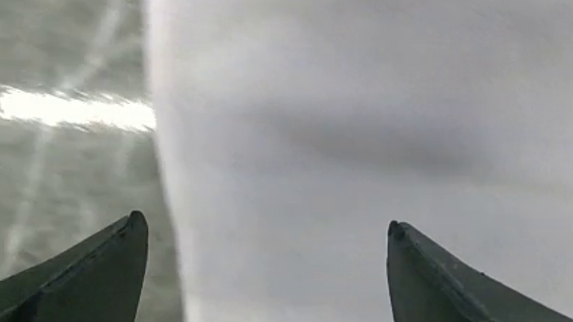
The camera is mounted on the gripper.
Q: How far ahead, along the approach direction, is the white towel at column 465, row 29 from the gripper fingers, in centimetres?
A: It's 8.9cm.
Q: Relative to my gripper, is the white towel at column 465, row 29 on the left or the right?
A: Should be right.
